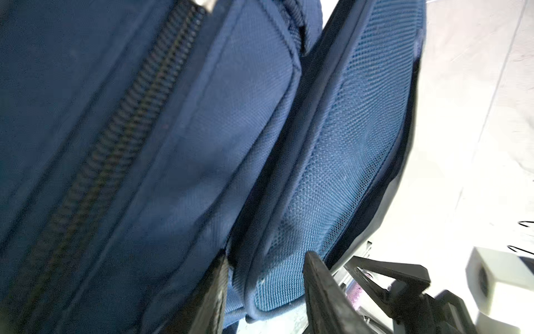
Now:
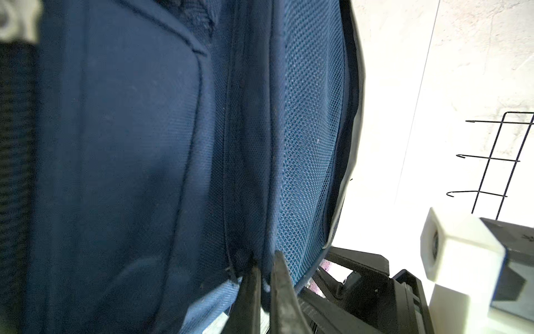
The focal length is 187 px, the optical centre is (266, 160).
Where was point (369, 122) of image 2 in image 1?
[425, 136]
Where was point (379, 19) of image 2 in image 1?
[445, 33]
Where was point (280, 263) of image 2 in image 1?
moved
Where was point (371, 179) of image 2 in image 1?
[423, 197]
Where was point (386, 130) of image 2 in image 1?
[445, 147]
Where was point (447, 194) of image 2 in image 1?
[519, 222]
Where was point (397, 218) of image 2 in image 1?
[451, 242]
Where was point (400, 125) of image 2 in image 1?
[461, 142]
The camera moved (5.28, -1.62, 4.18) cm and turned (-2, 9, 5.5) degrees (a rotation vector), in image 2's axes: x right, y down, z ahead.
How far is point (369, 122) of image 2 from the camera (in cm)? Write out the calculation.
In image 1: (425, 136)
Lens distortion: small
Corrected for the turn = (425, 136) rotated by (2, -9, -5.5) degrees = (378, 120)
Parallax in x = 378 - 369 = 9 px, too small to triangulate
Estimated depth ≈ 56.4 cm
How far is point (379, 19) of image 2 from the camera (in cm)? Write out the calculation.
In image 1: (445, 33)
Lens distortion: small, but non-square pixels can throw off triangulation
Estimated depth ≈ 49.0 cm
